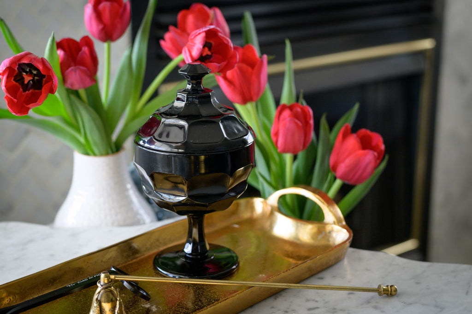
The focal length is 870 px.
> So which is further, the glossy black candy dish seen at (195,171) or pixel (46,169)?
pixel (46,169)
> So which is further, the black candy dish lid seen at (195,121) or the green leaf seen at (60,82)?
green leaf
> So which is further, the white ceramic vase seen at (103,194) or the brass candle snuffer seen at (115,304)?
white ceramic vase
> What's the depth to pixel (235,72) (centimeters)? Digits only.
115
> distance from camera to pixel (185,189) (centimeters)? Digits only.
100
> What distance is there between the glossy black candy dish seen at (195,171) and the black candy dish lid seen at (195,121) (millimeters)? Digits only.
57
